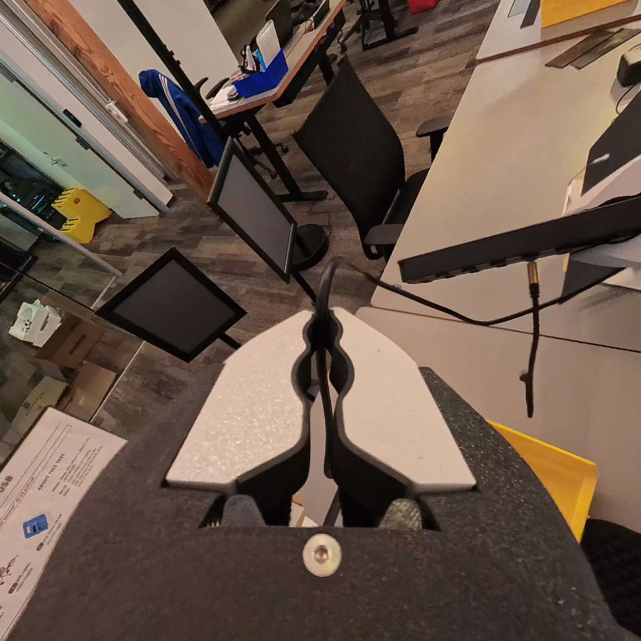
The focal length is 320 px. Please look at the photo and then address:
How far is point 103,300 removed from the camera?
135.94 inches

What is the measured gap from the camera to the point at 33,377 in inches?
129.59

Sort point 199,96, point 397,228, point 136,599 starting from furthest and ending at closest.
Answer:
point 199,96, point 397,228, point 136,599

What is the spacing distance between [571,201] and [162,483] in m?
0.948

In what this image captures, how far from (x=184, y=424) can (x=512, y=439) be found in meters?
0.621

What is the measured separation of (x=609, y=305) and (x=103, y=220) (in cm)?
580.0

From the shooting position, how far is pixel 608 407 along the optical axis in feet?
1.845

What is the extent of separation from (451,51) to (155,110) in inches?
99.73

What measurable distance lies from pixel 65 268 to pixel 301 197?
3958mm

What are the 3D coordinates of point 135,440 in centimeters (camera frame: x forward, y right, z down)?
(7.1, -4.2, 2.7)

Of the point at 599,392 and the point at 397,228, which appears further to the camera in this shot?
the point at 397,228

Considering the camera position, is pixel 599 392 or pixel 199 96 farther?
pixel 199 96

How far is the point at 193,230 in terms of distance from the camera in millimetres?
3324

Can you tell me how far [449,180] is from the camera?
1085 millimetres

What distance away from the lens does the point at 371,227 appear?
1337 mm

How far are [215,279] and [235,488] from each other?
2774 millimetres

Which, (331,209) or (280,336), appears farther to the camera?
(331,209)

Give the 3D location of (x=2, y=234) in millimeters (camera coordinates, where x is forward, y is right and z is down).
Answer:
(5017, -4899, -1309)

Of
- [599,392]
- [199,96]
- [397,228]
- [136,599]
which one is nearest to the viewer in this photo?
[136,599]

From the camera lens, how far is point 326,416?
208mm

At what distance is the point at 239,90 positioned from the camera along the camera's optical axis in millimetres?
2018

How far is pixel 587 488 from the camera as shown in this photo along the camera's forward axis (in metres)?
0.482

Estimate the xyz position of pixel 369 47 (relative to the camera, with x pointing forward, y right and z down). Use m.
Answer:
(3.612, 0.547, -3.004)
